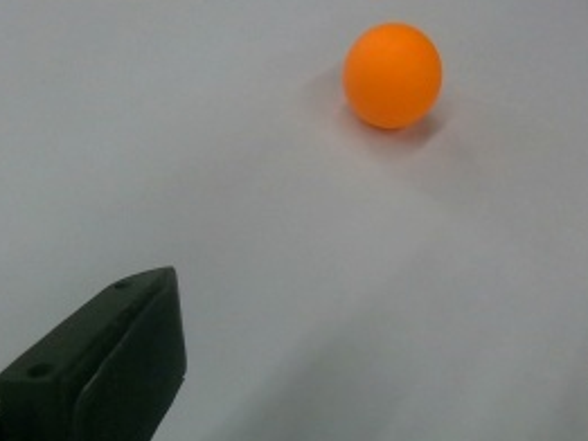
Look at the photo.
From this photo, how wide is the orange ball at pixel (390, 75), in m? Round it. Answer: 0.04
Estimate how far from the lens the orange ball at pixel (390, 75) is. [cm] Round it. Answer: 18
